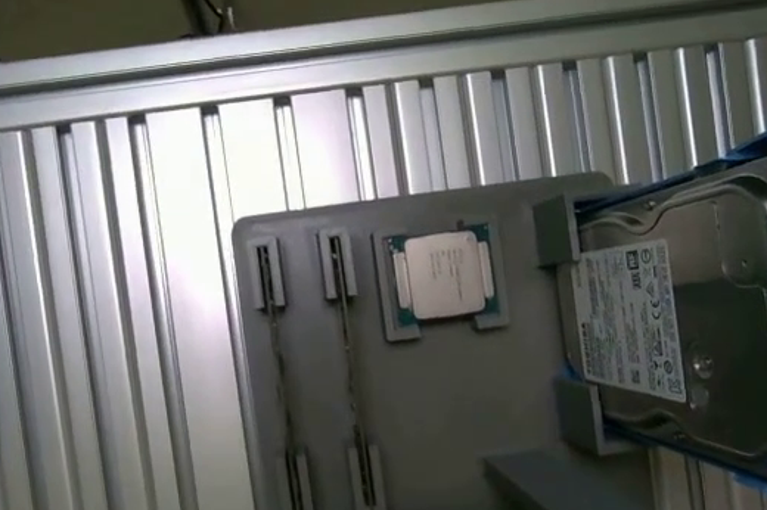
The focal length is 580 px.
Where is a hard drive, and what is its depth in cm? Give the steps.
Pixel: (670, 295)
Edges: (668, 187), (668, 442)
Size in the image = 442 - 187 = 255 px
Physical size ≈ 10.2 cm
Distance from the camera = focal length × physical size / size in the image = 580 × 10.2 / 255 = 23.2 cm
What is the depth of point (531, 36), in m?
0.321
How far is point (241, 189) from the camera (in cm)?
31.7
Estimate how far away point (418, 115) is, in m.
0.318
